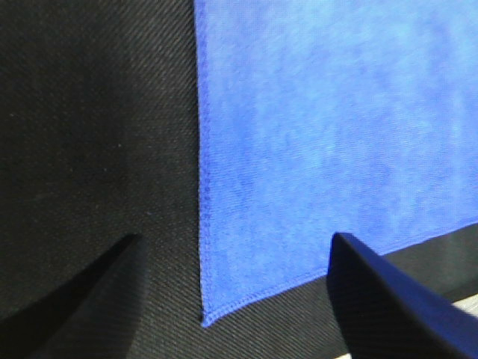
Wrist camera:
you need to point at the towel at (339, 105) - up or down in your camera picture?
The gripper should go up.
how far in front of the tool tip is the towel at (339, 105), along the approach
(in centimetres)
Close to 10.4 cm.
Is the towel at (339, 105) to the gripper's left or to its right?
Right.
